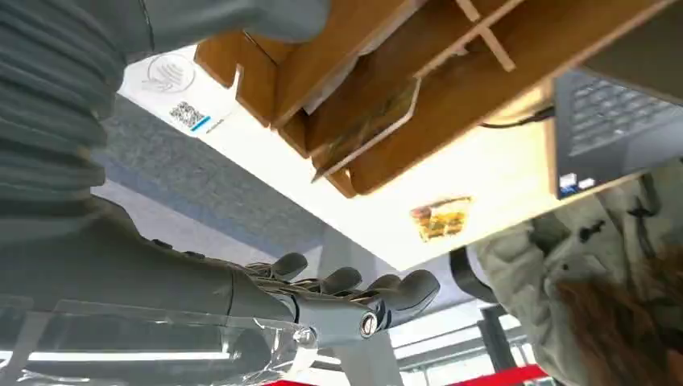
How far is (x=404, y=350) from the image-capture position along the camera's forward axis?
3754mm

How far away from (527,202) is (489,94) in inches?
15.63

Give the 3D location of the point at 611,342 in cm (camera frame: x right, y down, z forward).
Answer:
(48.6, 26.6, 62.2)

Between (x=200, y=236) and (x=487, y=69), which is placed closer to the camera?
(x=487, y=69)

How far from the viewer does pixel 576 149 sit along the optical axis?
0.39m

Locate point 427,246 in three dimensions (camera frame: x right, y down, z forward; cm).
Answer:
(13.5, 8.2, 55.4)

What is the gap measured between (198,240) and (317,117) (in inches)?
72.37

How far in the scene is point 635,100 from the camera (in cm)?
33.7

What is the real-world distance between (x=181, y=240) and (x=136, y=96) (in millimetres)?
1749

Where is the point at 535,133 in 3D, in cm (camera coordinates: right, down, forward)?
(20.8, -6.7, 37.4)

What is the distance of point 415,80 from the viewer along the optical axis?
15.0cm

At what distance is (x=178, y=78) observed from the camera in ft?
0.78

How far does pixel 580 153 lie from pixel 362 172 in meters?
0.33

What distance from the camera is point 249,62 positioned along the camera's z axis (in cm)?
19.0

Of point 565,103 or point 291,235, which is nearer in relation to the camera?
point 565,103

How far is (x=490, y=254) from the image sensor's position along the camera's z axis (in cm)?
80.3

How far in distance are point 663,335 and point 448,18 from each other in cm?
76.2

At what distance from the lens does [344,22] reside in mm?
166

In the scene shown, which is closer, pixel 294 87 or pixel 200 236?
pixel 294 87

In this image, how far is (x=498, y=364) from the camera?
3.23 metres

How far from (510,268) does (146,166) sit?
1337mm

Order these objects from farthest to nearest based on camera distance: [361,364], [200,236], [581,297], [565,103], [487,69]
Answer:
[200,236] > [361,364] > [581,297] > [565,103] > [487,69]

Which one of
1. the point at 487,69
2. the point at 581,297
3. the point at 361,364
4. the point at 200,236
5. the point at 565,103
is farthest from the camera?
the point at 200,236
